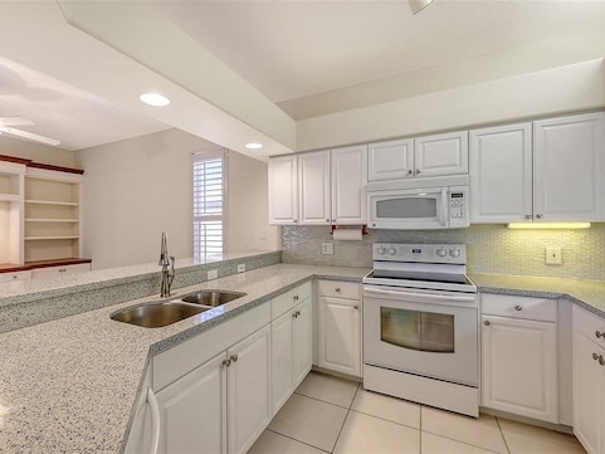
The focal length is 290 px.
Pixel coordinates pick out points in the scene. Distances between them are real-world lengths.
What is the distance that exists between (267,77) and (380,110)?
1.07m

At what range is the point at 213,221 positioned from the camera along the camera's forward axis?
3.63 m

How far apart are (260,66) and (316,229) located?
166 cm

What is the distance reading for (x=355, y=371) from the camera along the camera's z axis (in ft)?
8.19

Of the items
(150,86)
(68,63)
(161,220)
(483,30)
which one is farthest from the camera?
(161,220)

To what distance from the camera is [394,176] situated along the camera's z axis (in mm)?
2631

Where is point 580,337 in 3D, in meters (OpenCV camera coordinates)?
(1.60, 0.65, 1.91)

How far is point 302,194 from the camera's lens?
9.67 feet

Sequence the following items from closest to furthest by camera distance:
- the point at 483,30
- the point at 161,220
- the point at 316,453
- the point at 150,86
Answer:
the point at 150,86 < the point at 316,453 < the point at 483,30 < the point at 161,220

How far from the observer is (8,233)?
3.80 meters

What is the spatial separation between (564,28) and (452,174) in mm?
1189

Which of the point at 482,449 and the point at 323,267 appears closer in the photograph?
the point at 482,449

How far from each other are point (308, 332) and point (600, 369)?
1708 millimetres

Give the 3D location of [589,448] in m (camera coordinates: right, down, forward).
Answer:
(1.58, 1.24, 1.84)

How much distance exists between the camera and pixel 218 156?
3560 mm

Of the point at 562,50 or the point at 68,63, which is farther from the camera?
the point at 562,50

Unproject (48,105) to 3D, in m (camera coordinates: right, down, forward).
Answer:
(-2.85, -1.36, 2.94)

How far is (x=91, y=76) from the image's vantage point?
1331 mm

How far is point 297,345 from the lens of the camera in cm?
227

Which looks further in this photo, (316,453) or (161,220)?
(161,220)

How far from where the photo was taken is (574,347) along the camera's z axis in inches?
78.2

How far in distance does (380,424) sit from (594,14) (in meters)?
3.08

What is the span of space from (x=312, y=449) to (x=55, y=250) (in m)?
5.16
